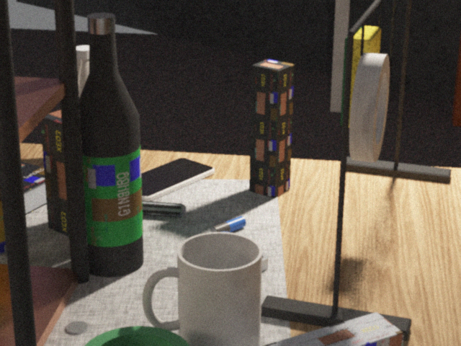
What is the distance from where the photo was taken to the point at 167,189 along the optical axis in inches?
51.84

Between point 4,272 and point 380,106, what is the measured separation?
0.47m

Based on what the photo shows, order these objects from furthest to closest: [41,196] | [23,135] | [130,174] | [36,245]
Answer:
[41,196]
[36,245]
[130,174]
[23,135]

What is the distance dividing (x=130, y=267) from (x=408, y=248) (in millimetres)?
350

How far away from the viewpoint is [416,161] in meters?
3.69

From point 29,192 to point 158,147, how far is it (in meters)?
2.57

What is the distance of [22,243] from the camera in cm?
85.3

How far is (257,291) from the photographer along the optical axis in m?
0.93

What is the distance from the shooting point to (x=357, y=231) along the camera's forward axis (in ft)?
3.98

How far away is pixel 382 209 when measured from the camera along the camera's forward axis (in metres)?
1.28

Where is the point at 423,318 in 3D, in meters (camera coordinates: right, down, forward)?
(0.209, 0.158, 1.015)

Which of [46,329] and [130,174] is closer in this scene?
[46,329]

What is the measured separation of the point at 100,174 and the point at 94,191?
0.91 inches

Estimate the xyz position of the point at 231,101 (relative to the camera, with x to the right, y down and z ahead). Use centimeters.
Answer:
(0.5, -33.3, 438.4)

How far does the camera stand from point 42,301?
3.327ft

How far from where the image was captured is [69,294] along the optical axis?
1.04m

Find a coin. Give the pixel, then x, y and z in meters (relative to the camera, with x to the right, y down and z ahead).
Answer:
(77, 327), at (-0.162, 0.163, 0.988)

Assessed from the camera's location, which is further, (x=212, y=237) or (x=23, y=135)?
(x=212, y=237)
